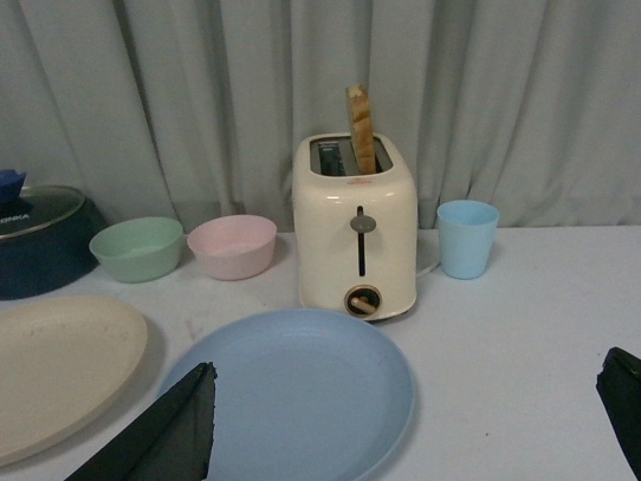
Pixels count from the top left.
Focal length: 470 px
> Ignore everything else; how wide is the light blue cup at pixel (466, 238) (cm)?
Approximately 6.5 cm.
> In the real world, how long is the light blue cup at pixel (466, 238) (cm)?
It's 10.4 cm long.
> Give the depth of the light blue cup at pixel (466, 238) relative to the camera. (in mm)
572 mm from the camera.
